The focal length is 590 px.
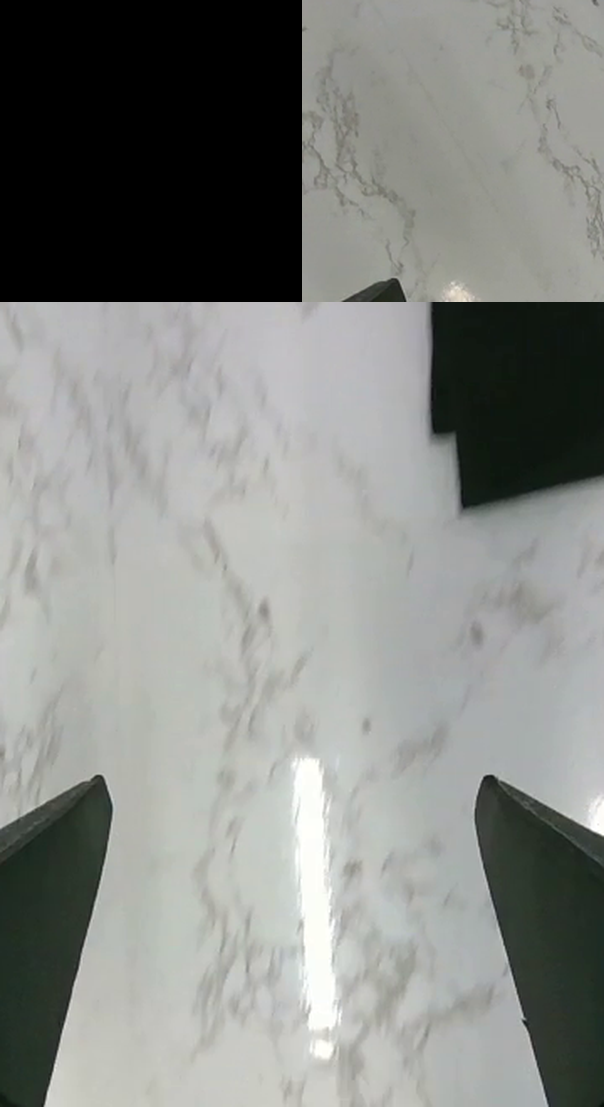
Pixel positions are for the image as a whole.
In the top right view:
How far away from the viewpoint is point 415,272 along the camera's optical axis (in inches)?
15.69

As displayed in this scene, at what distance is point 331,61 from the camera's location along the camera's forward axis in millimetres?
428

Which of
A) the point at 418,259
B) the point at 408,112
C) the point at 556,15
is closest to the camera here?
the point at 418,259

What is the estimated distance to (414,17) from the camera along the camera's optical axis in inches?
17.86

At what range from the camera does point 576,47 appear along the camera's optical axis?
0.482 m

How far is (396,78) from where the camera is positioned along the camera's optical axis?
43.6 centimetres

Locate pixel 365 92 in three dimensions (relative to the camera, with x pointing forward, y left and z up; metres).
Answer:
(0.428, 0.058, 0.038)

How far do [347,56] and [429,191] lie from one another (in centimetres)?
10.8

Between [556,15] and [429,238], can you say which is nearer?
[429,238]

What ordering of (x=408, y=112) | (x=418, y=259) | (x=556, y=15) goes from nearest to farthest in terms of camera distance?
(x=418, y=259), (x=408, y=112), (x=556, y=15)

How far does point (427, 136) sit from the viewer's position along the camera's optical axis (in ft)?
1.408

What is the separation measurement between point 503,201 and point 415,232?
0.223 ft

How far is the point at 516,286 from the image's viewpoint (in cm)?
41.2

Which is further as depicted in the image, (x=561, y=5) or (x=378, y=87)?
(x=561, y=5)

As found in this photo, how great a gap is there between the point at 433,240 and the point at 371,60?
133 millimetres

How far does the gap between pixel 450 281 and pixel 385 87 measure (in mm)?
143

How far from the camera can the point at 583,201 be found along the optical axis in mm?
444

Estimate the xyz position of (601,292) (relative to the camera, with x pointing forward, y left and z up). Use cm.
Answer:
(42.5, -11.2, -10.7)

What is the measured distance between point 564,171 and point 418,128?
0.114 meters

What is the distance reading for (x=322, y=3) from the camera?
43.9 centimetres

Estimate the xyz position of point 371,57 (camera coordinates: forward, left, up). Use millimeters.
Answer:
(436, 55, 64)

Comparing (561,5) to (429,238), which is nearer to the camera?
(429,238)

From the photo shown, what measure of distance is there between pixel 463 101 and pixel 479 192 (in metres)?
0.069
